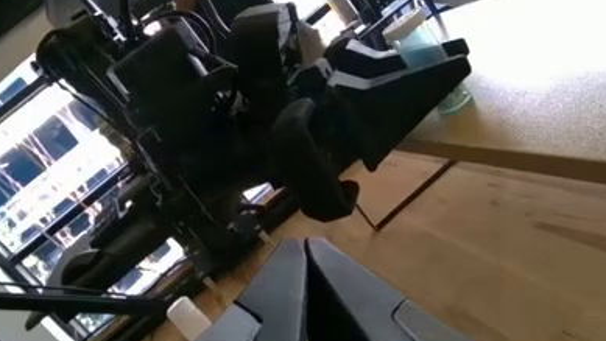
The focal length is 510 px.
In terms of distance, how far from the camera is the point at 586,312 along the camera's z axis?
0.33 metres

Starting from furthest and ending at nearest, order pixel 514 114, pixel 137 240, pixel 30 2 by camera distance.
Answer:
pixel 30 2 > pixel 137 240 > pixel 514 114

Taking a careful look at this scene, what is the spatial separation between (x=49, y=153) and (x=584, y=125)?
3.29 meters

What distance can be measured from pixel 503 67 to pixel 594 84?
0.09 meters

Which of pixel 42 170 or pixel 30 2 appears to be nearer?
pixel 30 2

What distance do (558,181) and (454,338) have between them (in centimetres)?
42.8

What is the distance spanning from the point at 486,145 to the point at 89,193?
322.0 centimetres

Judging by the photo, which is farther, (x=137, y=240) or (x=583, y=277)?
(x=137, y=240)

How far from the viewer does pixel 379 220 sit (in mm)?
587

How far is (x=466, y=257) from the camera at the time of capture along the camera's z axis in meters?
0.44

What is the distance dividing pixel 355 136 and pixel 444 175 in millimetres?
304

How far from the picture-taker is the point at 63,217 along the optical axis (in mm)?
3102

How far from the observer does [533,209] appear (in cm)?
43.6

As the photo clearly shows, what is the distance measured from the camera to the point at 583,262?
0.36m

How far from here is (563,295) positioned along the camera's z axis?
346 millimetres

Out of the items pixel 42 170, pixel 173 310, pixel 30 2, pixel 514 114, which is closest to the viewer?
pixel 514 114

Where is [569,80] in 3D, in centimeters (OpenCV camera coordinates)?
(12.8, -4.4, 25.3)

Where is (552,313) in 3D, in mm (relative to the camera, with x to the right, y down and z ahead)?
(161, 93, 339)

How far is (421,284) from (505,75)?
0.21 meters

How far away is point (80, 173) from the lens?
3.09 meters

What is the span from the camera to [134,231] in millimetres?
1050

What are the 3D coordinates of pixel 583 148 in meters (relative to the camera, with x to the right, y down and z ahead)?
(0.106, -0.008, 0.199)
